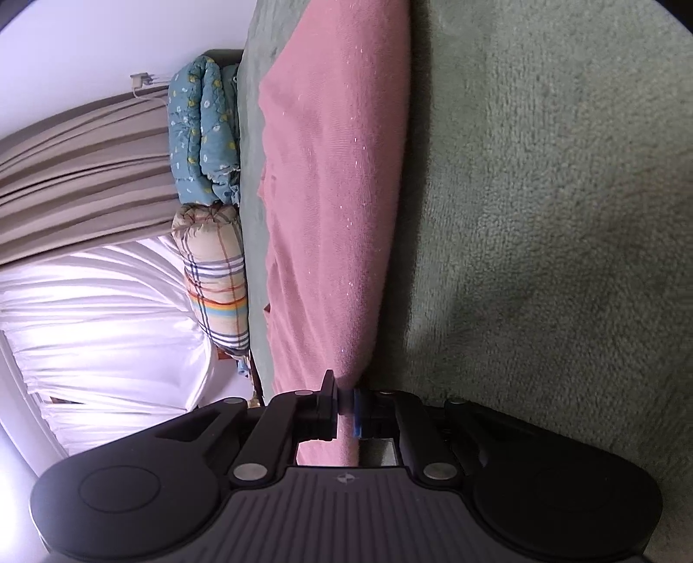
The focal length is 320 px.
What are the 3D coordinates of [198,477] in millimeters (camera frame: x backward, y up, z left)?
(-51, -34, 29)

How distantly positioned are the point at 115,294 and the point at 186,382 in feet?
2.787

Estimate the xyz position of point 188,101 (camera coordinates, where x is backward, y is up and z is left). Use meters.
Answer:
(-1.021, 0.833, 0.653)

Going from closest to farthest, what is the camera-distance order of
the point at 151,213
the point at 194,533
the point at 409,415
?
the point at 194,533 → the point at 409,415 → the point at 151,213

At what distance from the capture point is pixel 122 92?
114.3 centimetres

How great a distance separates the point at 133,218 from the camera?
147.2 cm

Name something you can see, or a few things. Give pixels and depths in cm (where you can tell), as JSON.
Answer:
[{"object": "blue flowered quilt", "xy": [204, 130], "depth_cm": 107.4}, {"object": "green fleece blanket", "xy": [563, 217]}]

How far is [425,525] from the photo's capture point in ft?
0.141

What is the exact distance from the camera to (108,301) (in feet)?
5.374

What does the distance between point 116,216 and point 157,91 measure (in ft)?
2.450

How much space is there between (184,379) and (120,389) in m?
0.551

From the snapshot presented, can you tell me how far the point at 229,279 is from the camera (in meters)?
1.333

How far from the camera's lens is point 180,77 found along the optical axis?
993mm

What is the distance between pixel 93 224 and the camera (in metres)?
1.383

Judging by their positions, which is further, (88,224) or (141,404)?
(141,404)

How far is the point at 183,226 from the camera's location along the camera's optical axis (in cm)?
130.7

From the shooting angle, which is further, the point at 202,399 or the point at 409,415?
the point at 202,399

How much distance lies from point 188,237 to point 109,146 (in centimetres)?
87.3
